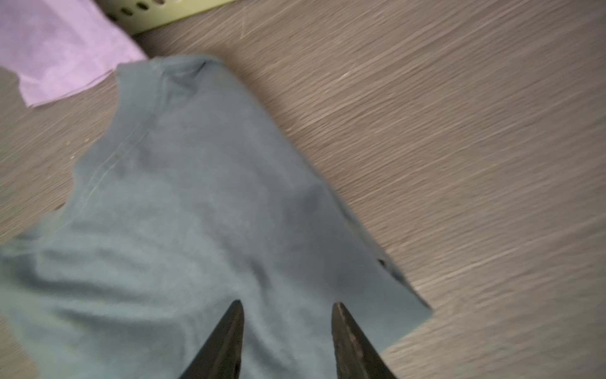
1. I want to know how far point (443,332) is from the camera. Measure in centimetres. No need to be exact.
Point (443,332) sits about 14cm away.
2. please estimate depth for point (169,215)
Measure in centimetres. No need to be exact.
Roughly 17cm from the viewpoint.
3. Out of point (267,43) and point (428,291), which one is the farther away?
That would be point (267,43).
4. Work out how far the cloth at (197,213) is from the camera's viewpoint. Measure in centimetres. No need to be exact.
Close to 16cm.
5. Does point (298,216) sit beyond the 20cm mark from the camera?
no
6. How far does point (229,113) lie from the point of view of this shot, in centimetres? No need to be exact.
Around 17cm.
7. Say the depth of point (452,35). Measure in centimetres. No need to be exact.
I'd say 15cm.
